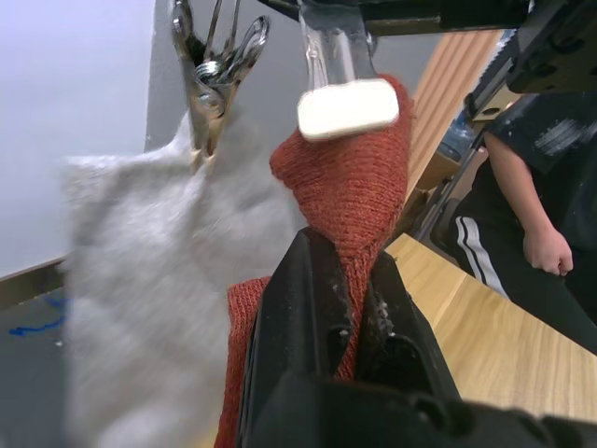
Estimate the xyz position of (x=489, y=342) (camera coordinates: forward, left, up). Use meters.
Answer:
(0.357, -0.188, -0.113)

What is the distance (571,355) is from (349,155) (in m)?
0.403

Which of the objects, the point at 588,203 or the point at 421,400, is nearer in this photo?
the point at 421,400

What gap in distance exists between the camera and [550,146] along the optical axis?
0.821 metres

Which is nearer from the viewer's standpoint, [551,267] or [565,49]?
[565,49]

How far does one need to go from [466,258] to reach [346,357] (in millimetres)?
960

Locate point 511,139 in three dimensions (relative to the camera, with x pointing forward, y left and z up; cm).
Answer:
(83.5, -49.2, 19.7)

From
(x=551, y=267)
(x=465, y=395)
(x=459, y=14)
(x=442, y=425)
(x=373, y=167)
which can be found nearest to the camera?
(x=442, y=425)

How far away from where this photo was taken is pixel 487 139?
863 mm

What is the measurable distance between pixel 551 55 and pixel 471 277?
0.364 metres

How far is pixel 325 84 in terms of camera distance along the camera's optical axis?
0.282 ft

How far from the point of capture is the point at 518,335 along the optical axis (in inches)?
14.40

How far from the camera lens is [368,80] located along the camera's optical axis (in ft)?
0.278

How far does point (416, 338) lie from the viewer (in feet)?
0.206

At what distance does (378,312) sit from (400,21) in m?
0.093

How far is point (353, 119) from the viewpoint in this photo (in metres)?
0.079

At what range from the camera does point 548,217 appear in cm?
86.6

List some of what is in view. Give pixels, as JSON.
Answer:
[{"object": "grey sock", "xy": [141, 281]}]
